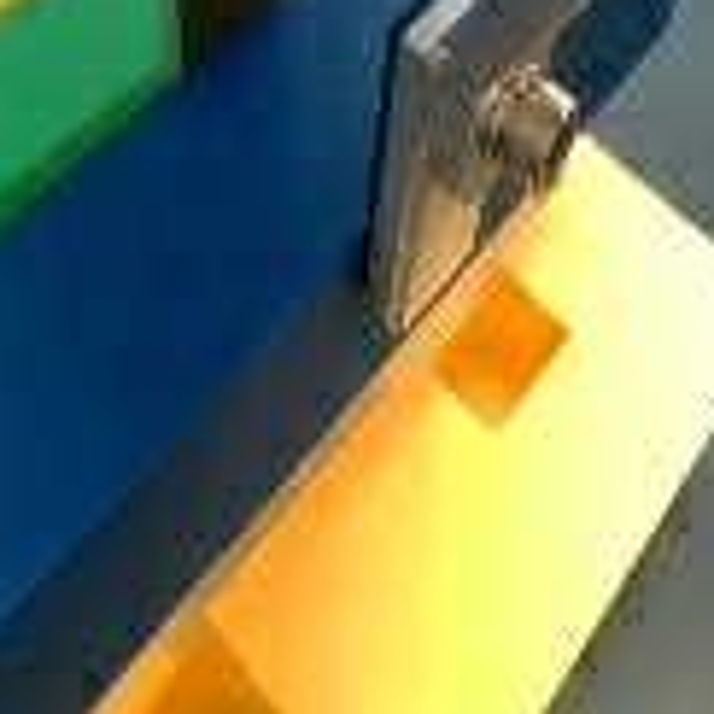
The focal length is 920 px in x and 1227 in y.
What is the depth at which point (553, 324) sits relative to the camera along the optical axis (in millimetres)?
232

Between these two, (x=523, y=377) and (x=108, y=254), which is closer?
(x=108, y=254)

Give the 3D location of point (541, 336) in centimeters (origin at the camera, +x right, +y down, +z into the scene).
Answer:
(4.5, -0.4, 23.5)

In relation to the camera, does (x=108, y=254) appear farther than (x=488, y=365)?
No

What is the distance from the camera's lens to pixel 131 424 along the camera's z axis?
110 mm

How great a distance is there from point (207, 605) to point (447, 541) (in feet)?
0.170

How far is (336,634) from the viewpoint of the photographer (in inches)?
7.23

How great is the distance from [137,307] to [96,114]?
0.308 ft

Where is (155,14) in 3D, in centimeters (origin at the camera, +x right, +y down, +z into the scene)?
(-4.9, -6.2, 21.7)

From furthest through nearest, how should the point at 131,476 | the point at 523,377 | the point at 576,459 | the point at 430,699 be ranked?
1. the point at 523,377
2. the point at 576,459
3. the point at 430,699
4. the point at 131,476

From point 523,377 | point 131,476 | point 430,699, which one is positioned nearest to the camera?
point 131,476

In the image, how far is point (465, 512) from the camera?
0.201 metres

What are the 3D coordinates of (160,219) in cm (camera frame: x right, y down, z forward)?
(-2.7, -1.4, 12.6)

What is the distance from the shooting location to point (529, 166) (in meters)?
0.111

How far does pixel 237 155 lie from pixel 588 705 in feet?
0.536

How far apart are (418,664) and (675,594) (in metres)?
0.111

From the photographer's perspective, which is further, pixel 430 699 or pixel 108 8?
pixel 108 8

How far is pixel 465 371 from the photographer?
248 mm

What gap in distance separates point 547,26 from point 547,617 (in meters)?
0.108

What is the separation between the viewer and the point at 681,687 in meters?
0.252

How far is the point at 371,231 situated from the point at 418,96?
0.024 m

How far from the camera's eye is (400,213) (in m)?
0.120

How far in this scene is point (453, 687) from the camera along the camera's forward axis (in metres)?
0.183
